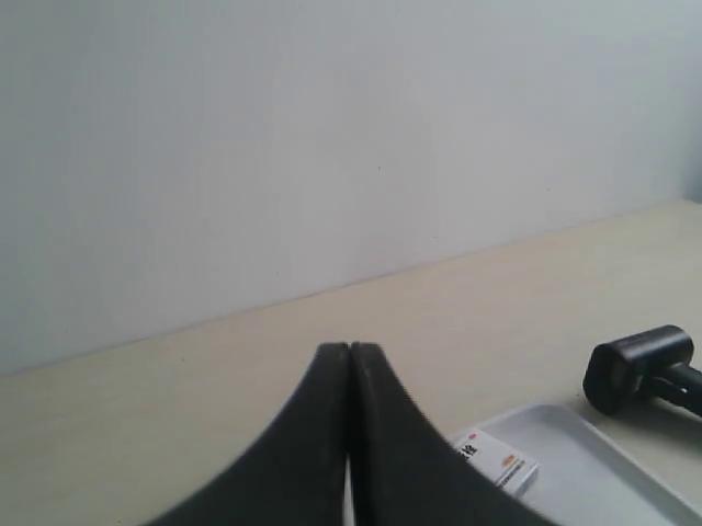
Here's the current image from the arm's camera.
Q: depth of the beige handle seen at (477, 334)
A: This image doesn't seem to have a beige handle in it.
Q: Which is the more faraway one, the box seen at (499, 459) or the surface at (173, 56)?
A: the surface at (173, 56)
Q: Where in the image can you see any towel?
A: This photo doesn't show any towel.
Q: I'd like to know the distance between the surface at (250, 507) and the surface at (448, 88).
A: 27 inches
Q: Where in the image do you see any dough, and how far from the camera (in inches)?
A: This photo doesn't show any dough.
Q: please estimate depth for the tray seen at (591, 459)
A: 18 inches
